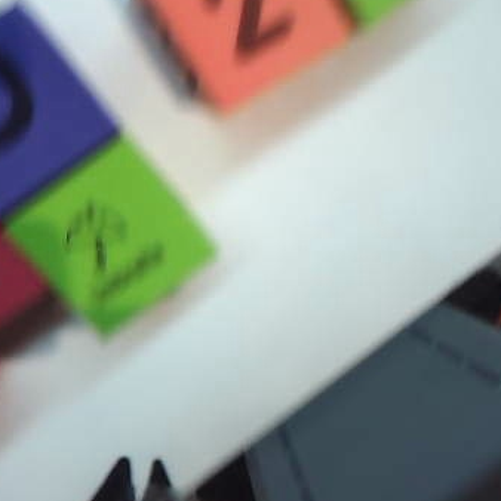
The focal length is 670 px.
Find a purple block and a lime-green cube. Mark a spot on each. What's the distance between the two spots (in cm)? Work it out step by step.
Purple block: at (2, 104), depth ≈ 20.1 cm
Lime-green cube: at (110, 236), depth ≈ 21.4 cm
Offset across the image ≈ 5.0 cm
Depth offset = 21.4 − 20.1 = 1.3 cm
Distance = √(offset across the image² + depth offset²) = √(5.0² + 1.3²) = 5.2 cm
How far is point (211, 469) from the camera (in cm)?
29.5
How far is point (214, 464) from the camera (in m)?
0.29
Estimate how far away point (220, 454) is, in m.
0.29
